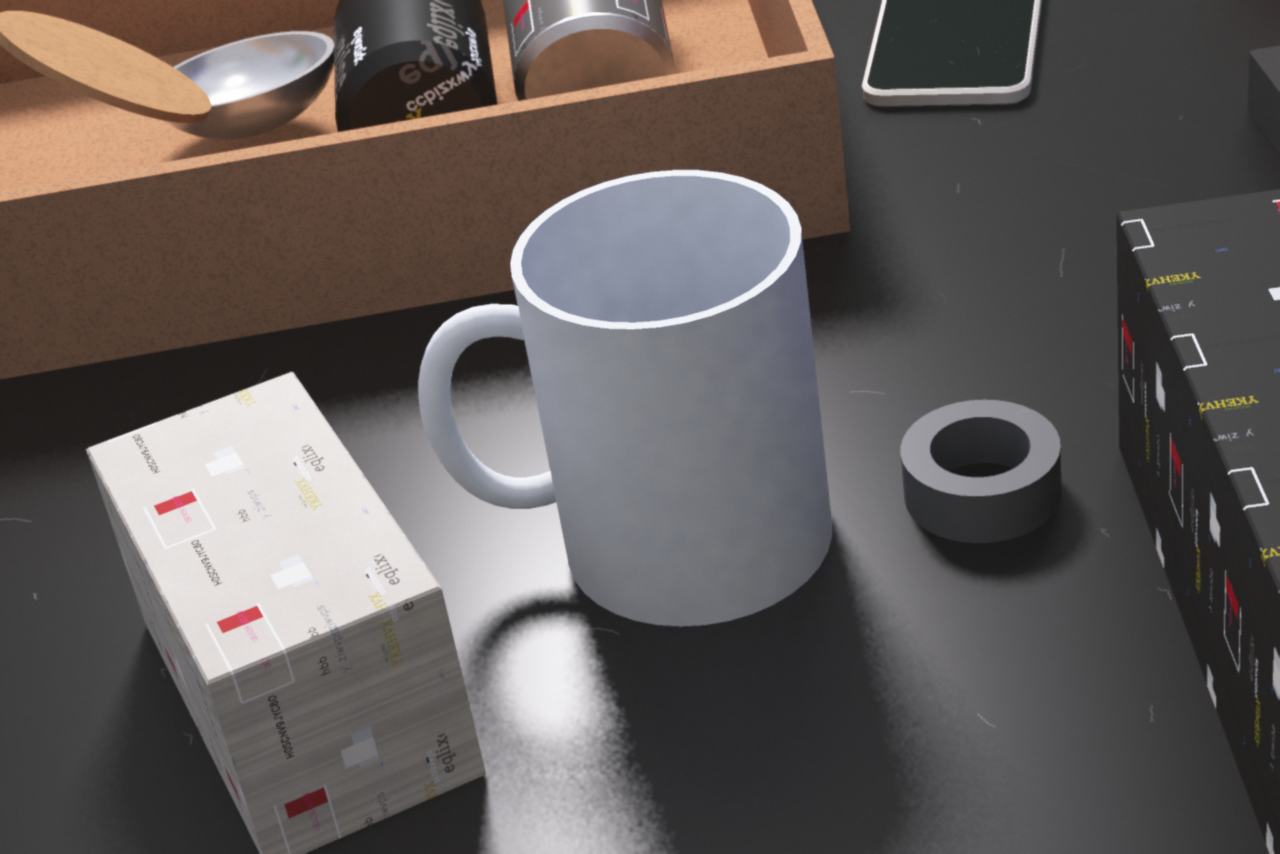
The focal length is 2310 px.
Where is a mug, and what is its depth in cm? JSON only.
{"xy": [665, 404], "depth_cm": 66.8}
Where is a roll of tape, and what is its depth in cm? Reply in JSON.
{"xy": [981, 497], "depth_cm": 72.1}
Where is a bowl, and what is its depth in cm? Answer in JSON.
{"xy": [255, 75], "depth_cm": 101.7}
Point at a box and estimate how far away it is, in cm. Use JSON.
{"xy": [290, 616], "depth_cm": 63.2}
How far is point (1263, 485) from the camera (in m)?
0.593
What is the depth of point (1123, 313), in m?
0.719
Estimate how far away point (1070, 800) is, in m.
0.639
